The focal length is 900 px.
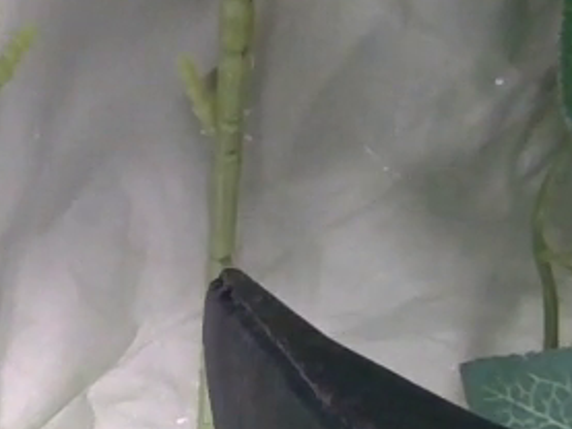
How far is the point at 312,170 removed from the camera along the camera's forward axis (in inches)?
6.45

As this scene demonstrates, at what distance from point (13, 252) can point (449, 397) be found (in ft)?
0.288

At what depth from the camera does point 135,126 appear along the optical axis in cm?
16.1

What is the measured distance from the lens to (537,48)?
0.506ft

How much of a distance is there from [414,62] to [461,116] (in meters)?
0.012

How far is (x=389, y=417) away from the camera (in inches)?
3.47

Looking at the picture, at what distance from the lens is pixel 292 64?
0.156 metres

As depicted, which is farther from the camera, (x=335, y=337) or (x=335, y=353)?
(x=335, y=337)

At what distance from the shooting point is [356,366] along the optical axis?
10.5cm

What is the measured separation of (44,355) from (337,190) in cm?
6.9

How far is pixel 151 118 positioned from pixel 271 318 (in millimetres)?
55

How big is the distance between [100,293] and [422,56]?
7.4cm

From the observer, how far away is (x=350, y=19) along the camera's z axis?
0.502ft

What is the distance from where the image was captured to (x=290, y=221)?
168mm

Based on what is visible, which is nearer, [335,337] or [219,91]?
[219,91]

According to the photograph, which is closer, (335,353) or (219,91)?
(335,353)

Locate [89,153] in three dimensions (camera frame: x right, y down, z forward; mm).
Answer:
(-36, -11, 163)

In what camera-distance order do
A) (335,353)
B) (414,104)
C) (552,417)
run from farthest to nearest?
(414,104) > (552,417) > (335,353)

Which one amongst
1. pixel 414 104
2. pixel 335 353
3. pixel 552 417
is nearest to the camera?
pixel 335 353

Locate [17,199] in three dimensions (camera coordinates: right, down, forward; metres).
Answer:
(-0.052, -0.003, 0.167)

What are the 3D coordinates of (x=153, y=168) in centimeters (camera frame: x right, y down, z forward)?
(-2.4, -0.9, 16.4)

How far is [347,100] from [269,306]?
49mm

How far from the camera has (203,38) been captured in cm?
15.4
